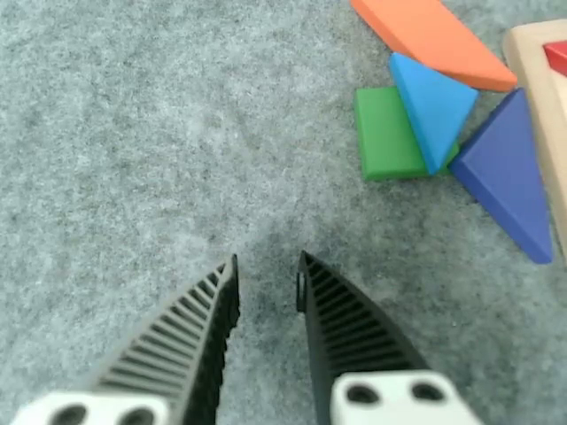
Prompt: Find the distance between the green square at column 386, row 132 and pixel column 363, row 117.
Response: 1.0 centimetres

Prompt: the camera and the green square at column 386, row 132 less than 6.8 centimetres apart?
[A] No
[B] Yes
Response: A

Prompt: Is pixel column 24, row 351 more than 7.2 centimetres from where the picture was taken?
[A] Yes
[B] No
Response: A

